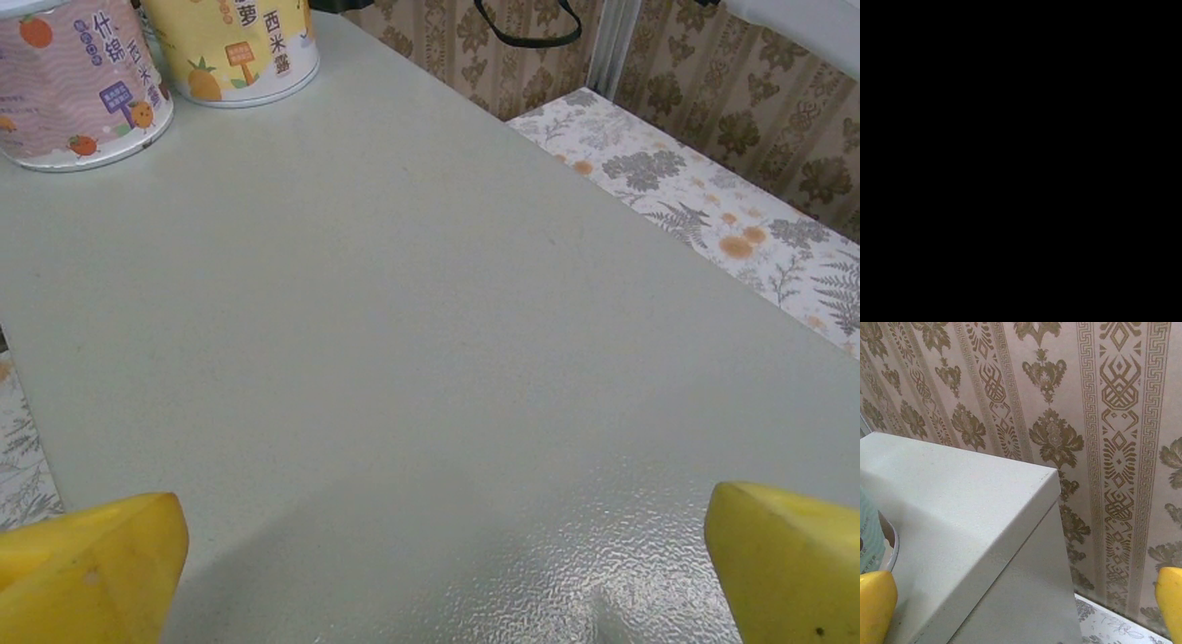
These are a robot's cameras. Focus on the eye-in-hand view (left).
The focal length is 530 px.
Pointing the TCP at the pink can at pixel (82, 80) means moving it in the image up.
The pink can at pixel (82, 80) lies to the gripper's left.
